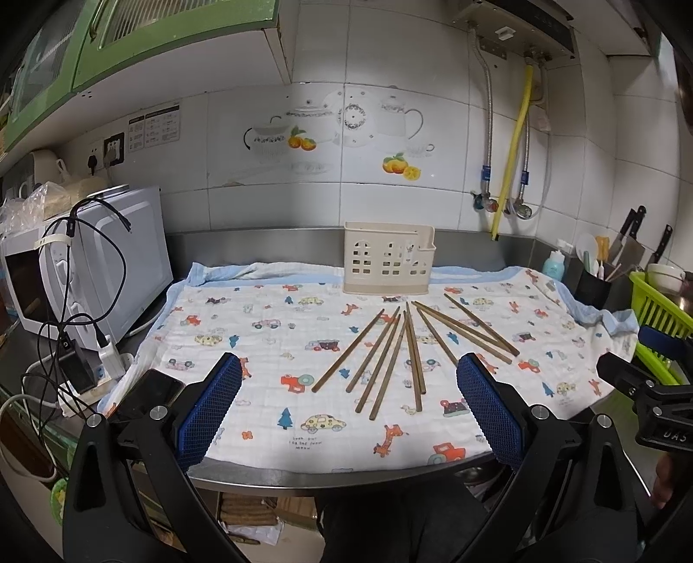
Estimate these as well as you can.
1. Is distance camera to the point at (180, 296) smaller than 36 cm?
nope
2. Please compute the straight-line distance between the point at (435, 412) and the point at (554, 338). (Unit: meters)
0.341
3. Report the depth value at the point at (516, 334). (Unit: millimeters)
443
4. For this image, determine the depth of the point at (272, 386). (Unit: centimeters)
32.7
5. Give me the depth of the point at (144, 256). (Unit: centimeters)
43.5
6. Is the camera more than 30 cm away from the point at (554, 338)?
yep
